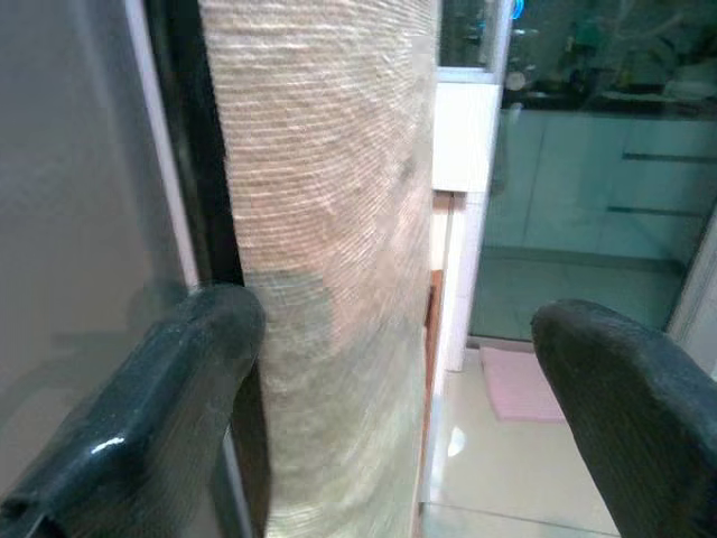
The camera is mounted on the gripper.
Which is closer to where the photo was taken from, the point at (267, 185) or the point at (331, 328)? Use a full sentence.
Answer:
Of the point at (267, 185) and the point at (331, 328), the lower depth value goes to the point at (267, 185).
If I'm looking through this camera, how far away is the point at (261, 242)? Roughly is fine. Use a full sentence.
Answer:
The depth of the point at (261, 242) is 10 cm.
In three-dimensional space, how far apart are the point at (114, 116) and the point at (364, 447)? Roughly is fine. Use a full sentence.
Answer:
Taking depth into account, the point at (114, 116) and the point at (364, 447) are 12 cm apart.
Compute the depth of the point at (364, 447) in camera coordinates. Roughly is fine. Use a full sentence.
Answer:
From where the picture was taken, the point at (364, 447) is about 16 cm away.
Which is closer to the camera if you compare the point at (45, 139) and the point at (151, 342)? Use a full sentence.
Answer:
Of the point at (45, 139) and the point at (151, 342), nearest the camera position is the point at (151, 342).
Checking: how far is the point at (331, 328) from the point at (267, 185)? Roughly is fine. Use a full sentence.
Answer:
The point at (331, 328) and the point at (267, 185) are 4 cm apart.
